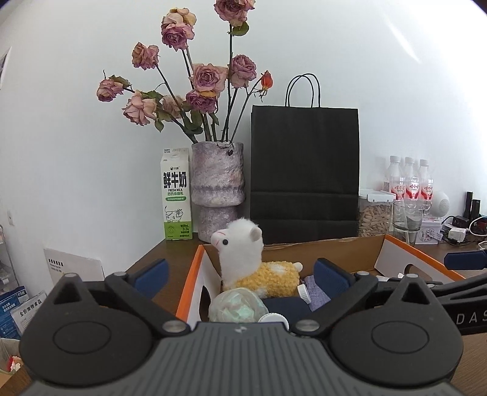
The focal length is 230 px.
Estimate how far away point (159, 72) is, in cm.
58.0
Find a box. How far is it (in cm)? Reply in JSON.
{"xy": [432, 224], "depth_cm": 44.2}
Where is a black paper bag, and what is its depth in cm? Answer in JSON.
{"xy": [305, 150], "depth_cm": 48.7}
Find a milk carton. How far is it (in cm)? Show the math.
Location: (175, 162)
Opposite edges: (174, 148), (178, 239)
Size in the image = √((178 - 174)² + (239 - 148)²) = 91 px
Real size ≈ 23.1 cm
Distance = focal length × real size / size in the image = 230 × 23.1 / 91 = 58.4 cm
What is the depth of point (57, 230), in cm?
73.8
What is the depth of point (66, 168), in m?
0.68
